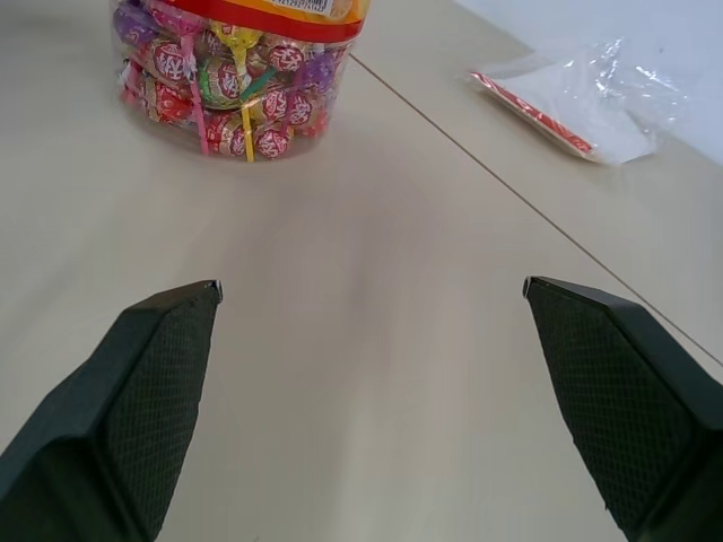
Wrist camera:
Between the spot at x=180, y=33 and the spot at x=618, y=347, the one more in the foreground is the spot at x=618, y=347.
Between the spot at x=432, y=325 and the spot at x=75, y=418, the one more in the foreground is the spot at x=75, y=418.
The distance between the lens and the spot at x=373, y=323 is two hundred millimetres.
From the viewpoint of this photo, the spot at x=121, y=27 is two hundred fifteen millimetres away.
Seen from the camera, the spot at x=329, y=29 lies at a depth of two hundred twenty-one millimetres.
